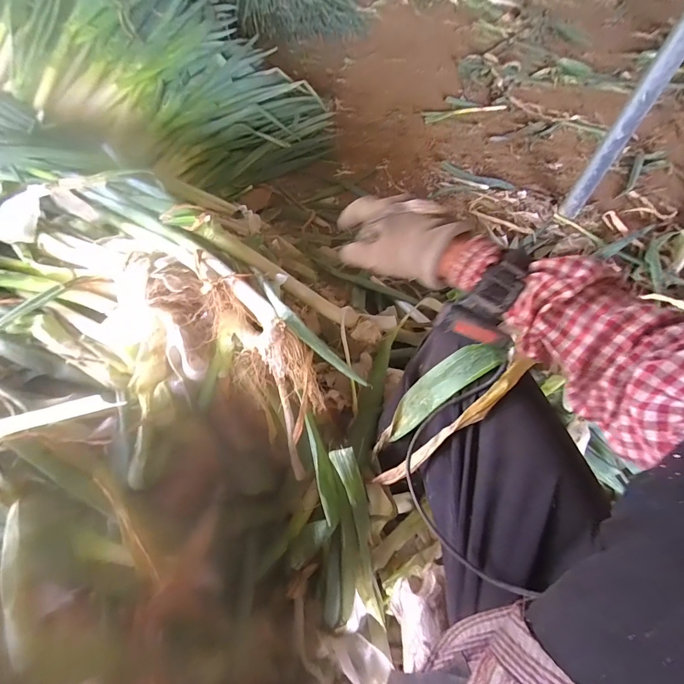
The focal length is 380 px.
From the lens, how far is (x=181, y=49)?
115.4 cm

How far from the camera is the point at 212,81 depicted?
1.22m

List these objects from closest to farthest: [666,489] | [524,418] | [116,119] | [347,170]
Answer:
[666,489], [524,418], [116,119], [347,170]

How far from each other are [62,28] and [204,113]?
381 mm

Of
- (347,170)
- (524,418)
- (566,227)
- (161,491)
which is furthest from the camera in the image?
(347,170)

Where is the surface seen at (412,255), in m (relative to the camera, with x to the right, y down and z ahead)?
(0.069, -0.084, 0.369)

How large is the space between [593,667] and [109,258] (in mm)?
775

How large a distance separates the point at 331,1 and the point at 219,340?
228.1cm

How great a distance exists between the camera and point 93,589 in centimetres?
43.9

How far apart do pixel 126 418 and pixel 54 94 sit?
98.3 cm

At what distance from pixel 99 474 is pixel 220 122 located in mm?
1192

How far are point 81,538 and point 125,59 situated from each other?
1.27m

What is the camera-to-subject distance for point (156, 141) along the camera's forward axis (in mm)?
1080

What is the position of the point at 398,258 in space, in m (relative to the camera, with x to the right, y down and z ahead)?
(0.056, -0.084, 0.379)

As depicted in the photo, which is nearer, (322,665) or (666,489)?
(666,489)

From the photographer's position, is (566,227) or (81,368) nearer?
(81,368)

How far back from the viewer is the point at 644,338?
0.28 metres

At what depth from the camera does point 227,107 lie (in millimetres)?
1252

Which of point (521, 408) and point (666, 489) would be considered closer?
point (666, 489)

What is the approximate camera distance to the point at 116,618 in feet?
1.39

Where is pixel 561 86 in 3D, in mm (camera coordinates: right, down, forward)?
(1131, -1317, 1958)

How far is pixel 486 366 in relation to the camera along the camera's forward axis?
0.43 metres

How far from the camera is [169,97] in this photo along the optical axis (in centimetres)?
116.4
